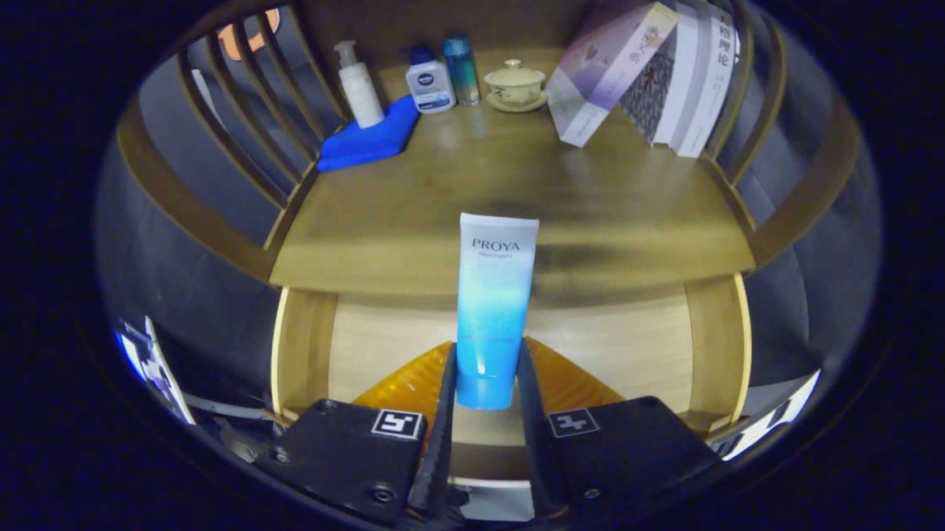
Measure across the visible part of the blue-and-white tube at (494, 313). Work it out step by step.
Actual size: about 3.2 cm
Opposite edges: (457, 310), (526, 316)
Apparent size = sqrt((526 - 457)^2 + (316 - 310)^2) = 69 px
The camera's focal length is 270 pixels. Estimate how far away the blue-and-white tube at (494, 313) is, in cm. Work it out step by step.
Distance = focal length * actual size / apparent size = 270 * 3.2 / 69 = 12.5 cm
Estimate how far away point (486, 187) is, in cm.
25.6
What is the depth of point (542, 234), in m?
0.218
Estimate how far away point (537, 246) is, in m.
0.212
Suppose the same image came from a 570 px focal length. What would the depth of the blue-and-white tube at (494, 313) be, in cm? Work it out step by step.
Distance = focal length * actual size / apparent size = 570 * 3.2 / 69 = 26.4 cm
